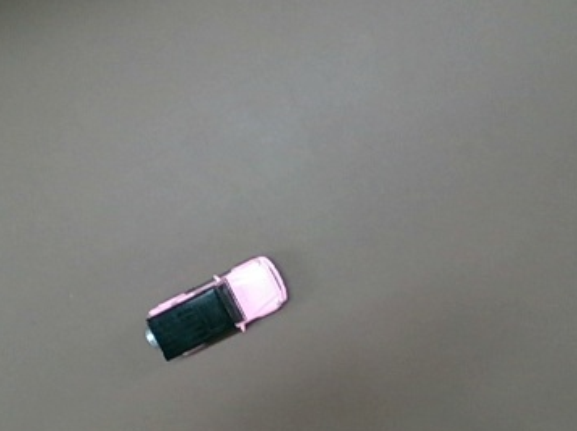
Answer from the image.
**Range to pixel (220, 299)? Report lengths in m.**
0.559 m

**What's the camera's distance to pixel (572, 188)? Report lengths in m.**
0.582 m

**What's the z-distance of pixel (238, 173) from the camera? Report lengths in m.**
0.598 m

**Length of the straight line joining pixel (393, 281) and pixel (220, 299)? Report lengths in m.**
0.163 m

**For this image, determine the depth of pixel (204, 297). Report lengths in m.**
0.559 m

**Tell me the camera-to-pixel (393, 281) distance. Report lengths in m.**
0.591 m

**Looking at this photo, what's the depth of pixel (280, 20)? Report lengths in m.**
0.596 m

